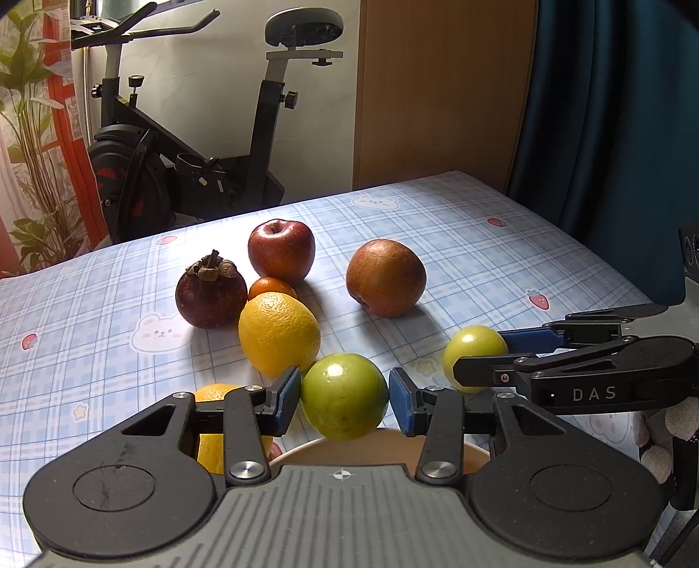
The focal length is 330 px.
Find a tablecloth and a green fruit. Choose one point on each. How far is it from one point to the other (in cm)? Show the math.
Tablecloth: pixel (502, 262), depth ≈ 35.4 cm
Green fruit: pixel (342, 404), depth ≈ 13.3 cm
Difference across the image ≈ 20.7 cm
Depth difference = 35.4 - 13.3 = 22.1 cm
Distance = sqrt(difference across the image^2 + depth difference^2) = sqrt(20.7^2 + 22.1^2) = 30.3 cm
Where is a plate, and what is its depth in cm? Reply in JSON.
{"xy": [384, 441], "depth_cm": 17.5}
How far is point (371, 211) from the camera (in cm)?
43.3
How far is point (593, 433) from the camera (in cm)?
19.0
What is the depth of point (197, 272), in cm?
23.8
